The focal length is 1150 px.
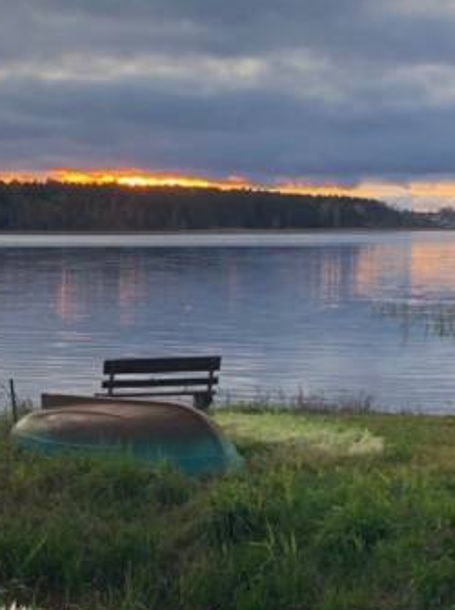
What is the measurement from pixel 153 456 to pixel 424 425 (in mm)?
6259

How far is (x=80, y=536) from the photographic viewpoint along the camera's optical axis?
1334 centimetres

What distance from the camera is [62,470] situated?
14.9 metres

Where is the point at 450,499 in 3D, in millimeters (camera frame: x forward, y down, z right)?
(12686, 2128, 2415)

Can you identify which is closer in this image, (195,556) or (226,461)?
(195,556)

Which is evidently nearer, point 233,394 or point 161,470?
point 161,470

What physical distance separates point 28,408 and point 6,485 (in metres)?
6.63

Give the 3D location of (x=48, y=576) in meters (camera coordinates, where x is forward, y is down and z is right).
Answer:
(13.02, 3.12, -2.06)

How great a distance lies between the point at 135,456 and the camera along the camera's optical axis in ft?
49.5

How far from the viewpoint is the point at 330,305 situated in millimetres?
68620

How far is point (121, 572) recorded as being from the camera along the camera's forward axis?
42.0ft

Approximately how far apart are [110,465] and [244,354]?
2748cm

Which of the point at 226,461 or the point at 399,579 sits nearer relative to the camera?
the point at 399,579

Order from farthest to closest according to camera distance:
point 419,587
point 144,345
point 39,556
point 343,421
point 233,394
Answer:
1. point 144,345
2. point 233,394
3. point 343,421
4. point 39,556
5. point 419,587

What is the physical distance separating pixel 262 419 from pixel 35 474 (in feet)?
17.2

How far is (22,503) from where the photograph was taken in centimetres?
1436

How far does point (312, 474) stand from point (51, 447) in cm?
372

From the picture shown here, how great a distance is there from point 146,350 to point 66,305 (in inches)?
901

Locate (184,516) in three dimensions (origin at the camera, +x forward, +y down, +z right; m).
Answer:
(13.38, 2.47, -0.50)

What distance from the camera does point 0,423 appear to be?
18.8 m

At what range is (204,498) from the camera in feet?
44.5

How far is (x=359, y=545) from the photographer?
11873 millimetres

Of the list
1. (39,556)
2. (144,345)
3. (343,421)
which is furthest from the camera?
(144,345)
